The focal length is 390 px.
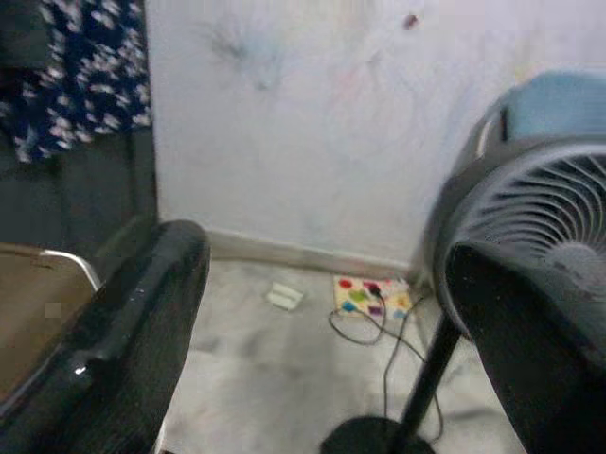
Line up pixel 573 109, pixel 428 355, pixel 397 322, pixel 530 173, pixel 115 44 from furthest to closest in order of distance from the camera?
pixel 397 322 → pixel 573 109 → pixel 115 44 → pixel 428 355 → pixel 530 173

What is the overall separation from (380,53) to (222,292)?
85.6cm

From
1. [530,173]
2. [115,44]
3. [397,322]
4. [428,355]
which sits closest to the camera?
[530,173]

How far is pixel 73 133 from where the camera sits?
2.587 feet

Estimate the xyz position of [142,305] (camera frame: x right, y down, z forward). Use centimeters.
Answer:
(-2.7, 1.3, 6.3)

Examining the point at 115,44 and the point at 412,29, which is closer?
the point at 115,44

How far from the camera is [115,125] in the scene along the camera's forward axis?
916 mm

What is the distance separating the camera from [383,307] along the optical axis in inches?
50.72

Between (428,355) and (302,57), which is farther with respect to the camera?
(302,57)

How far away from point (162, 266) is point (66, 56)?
2.866ft

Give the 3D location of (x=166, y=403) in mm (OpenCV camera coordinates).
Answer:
(-29, 36, 78)

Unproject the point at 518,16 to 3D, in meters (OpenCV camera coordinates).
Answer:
(0.562, -0.555, 1.018)

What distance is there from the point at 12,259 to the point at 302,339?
936 mm

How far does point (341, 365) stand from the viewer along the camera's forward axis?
41.92 inches

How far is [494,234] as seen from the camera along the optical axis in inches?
15.88

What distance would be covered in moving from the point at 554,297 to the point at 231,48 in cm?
118.7

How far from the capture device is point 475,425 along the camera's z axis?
3.200ft

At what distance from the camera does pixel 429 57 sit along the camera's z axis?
1078mm

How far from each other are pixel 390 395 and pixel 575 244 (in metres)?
0.744

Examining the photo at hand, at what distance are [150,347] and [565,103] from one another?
121.9 centimetres

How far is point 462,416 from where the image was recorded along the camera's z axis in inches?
38.97

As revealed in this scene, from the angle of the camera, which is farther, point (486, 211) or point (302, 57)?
point (302, 57)

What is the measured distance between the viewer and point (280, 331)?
1132 millimetres
